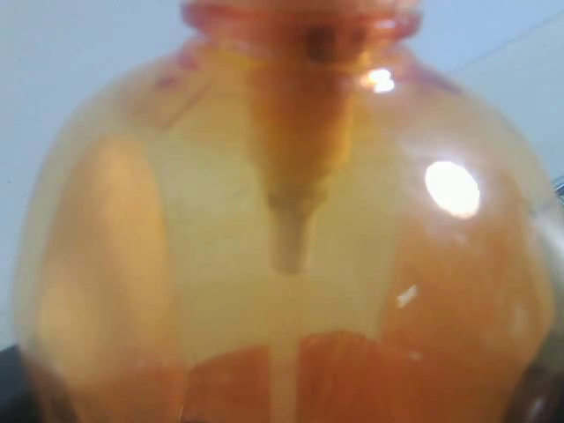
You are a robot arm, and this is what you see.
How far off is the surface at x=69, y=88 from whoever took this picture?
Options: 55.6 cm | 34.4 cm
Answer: 34.4 cm
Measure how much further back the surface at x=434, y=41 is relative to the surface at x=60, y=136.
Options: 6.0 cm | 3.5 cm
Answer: 6.0 cm
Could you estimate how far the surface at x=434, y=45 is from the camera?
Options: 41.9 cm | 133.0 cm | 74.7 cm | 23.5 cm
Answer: 41.9 cm
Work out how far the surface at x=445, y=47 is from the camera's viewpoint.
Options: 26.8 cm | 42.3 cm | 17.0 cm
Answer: 42.3 cm
